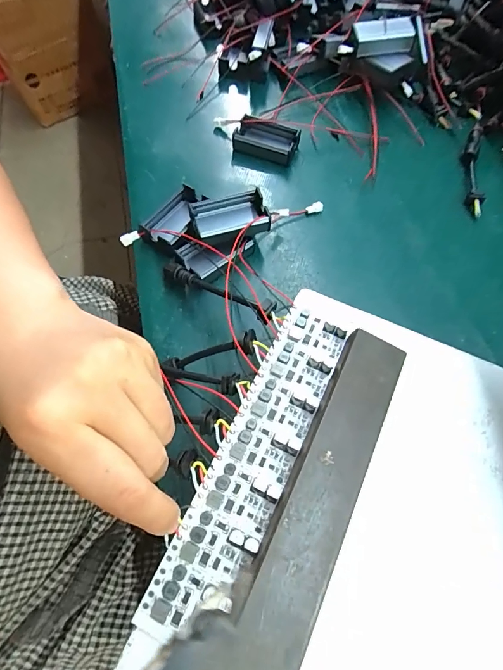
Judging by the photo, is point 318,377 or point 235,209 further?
point 235,209

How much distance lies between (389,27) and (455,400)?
0.337m

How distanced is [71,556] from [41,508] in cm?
4.9

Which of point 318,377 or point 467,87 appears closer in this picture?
point 318,377

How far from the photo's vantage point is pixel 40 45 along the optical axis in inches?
44.95

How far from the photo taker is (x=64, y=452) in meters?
0.129

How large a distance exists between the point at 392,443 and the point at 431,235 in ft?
0.614

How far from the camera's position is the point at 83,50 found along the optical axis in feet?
4.041

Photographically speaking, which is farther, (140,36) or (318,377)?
(140,36)

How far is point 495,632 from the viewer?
16.5 cm

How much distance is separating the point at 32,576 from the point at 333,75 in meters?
0.493

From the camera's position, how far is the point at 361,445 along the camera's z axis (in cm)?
18.1

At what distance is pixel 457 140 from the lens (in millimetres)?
342

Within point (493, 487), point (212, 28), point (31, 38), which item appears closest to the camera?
point (493, 487)

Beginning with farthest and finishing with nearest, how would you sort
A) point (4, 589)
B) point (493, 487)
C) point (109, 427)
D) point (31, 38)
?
point (31, 38)
point (4, 589)
point (493, 487)
point (109, 427)

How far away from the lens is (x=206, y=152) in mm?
327

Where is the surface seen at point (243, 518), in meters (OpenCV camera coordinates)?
(-0.004, 0.086, 0.175)

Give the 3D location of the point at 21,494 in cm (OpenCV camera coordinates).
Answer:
(-15.1, 10.5, 24.7)

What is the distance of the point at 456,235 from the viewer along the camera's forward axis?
0.302 metres

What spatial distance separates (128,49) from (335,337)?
371 mm

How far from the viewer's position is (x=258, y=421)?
19.4cm

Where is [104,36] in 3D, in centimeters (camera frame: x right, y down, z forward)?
(-45.5, -92.6, 116.9)
